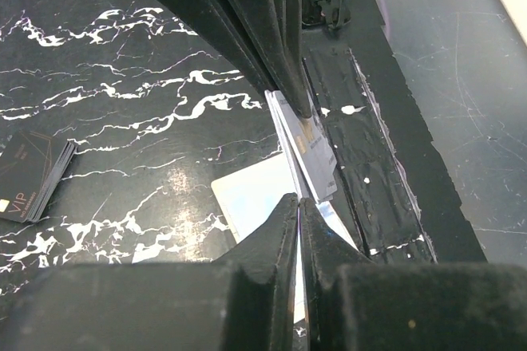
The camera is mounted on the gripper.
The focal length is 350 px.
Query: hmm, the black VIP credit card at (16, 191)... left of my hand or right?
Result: left
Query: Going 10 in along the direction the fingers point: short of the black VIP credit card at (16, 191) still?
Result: nope
